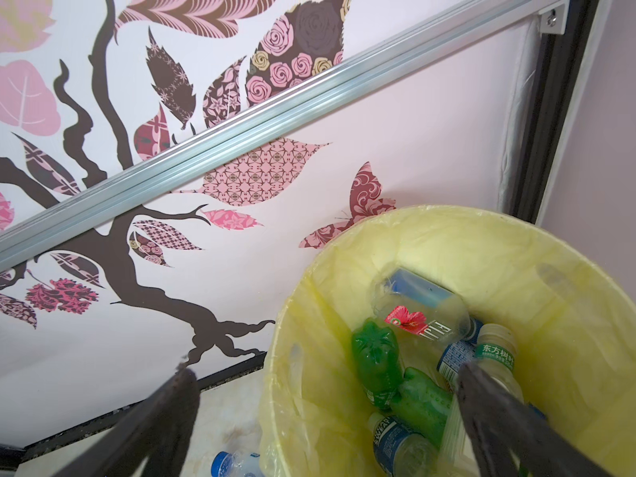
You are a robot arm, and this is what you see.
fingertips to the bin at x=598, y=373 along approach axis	7.2 cm
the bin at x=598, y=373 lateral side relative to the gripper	Right
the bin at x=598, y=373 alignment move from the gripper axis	21.1 cm to the right and 9.9 cm down
